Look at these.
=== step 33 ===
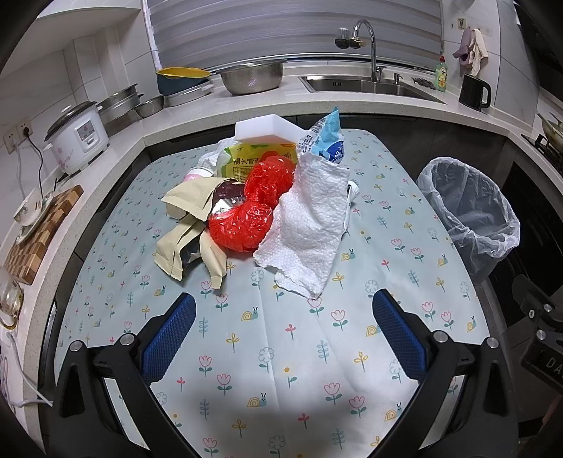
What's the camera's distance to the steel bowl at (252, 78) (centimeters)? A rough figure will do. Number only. 62
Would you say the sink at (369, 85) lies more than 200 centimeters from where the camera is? No.
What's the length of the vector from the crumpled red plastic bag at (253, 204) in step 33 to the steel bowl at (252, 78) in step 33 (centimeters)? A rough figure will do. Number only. 62
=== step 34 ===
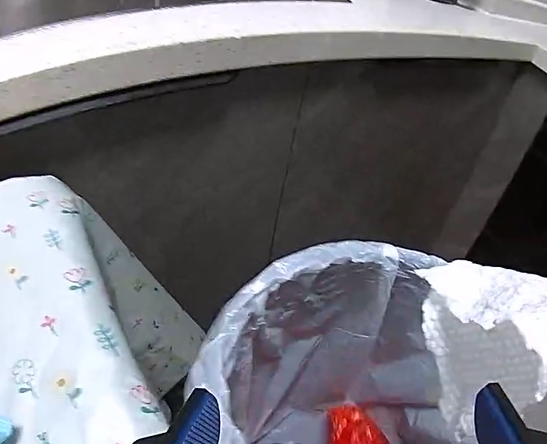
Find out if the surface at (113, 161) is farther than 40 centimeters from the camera Yes.
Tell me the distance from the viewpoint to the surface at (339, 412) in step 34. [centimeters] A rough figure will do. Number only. 44
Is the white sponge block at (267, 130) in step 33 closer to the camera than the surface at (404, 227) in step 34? Yes.
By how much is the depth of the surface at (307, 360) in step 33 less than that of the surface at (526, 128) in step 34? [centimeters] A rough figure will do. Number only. 63
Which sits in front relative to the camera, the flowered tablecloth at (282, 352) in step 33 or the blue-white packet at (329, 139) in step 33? flowered tablecloth
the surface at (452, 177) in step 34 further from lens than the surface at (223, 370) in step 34 Yes.
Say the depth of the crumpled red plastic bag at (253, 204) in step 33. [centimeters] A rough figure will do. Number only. 27
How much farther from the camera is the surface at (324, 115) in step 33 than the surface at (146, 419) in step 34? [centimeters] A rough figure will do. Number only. 34
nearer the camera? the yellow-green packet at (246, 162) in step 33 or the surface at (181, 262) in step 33 surface at (181, 262) in step 33
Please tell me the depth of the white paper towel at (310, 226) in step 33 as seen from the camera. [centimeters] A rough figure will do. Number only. 24
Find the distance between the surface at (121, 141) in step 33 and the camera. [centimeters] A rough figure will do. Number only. 61
